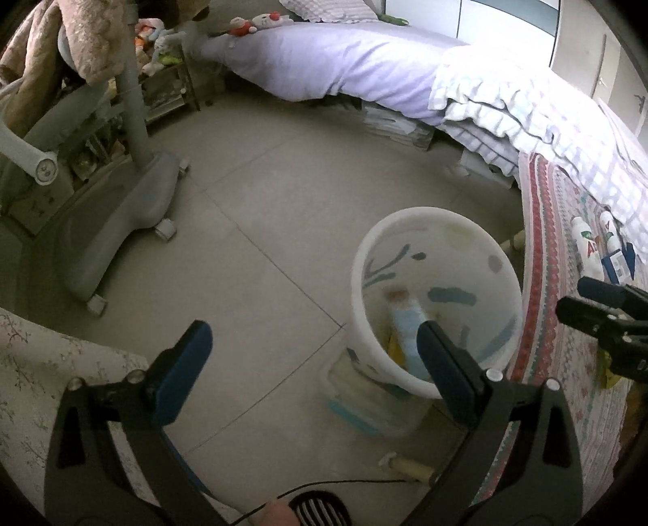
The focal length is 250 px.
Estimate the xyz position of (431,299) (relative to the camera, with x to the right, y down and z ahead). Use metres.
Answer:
(0.174, 0.066, 0.339)

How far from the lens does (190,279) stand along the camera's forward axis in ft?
1.786

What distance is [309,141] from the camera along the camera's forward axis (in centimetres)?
83.0

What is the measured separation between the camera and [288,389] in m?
0.413

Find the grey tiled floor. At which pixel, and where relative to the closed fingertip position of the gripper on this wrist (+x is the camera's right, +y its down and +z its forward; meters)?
[263,211], offset (-0.135, -0.151, 0.520)

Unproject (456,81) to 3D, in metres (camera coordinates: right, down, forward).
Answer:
(0.279, -0.340, 0.342)

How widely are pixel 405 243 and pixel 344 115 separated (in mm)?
879

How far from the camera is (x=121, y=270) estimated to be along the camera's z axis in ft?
1.837

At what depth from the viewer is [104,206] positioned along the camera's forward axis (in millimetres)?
565

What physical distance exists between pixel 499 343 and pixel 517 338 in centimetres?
2.0

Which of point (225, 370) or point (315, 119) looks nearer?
point (225, 370)

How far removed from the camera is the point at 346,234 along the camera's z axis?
1.967 feet

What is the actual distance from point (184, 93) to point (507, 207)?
1569 mm

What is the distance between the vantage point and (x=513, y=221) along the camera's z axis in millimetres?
615

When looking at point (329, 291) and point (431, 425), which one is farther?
point (329, 291)

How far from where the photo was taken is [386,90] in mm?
519

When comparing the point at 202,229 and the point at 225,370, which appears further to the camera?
the point at 202,229

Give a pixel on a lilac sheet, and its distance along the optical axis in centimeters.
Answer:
(324, 65), 59.4 centimeters

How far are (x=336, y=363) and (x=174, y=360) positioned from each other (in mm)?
294
